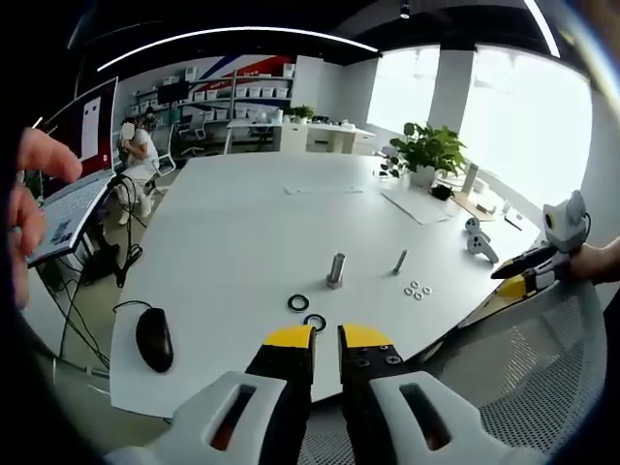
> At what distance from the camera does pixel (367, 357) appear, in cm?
8 centimeters
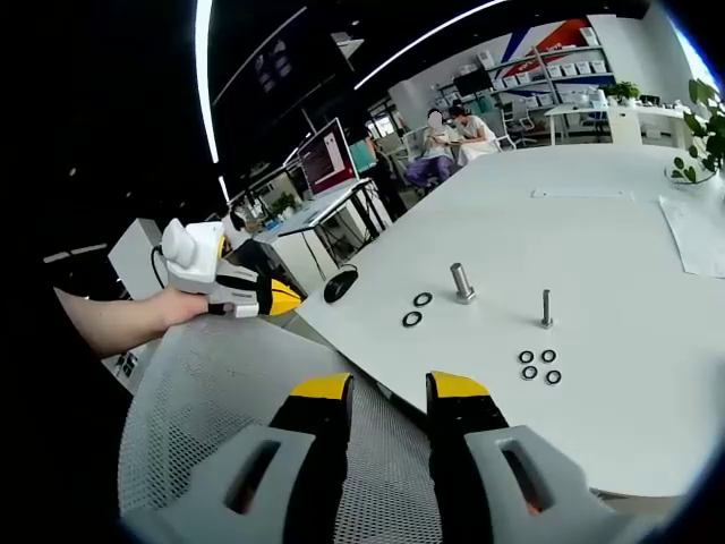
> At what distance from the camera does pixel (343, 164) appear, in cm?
78 centimeters
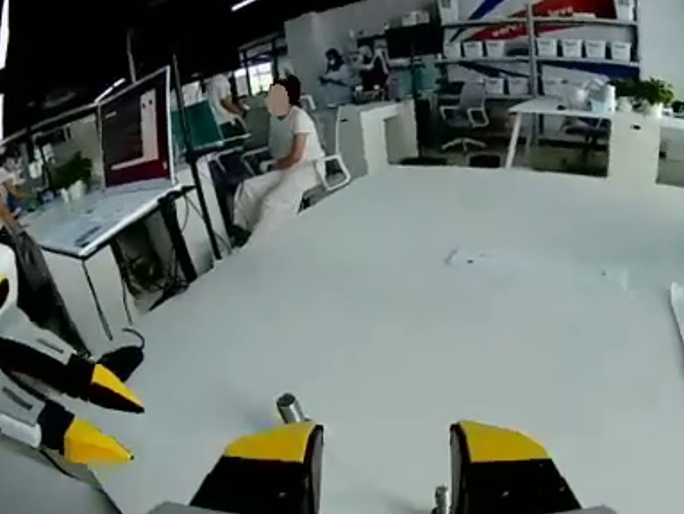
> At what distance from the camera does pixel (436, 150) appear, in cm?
464 centimeters
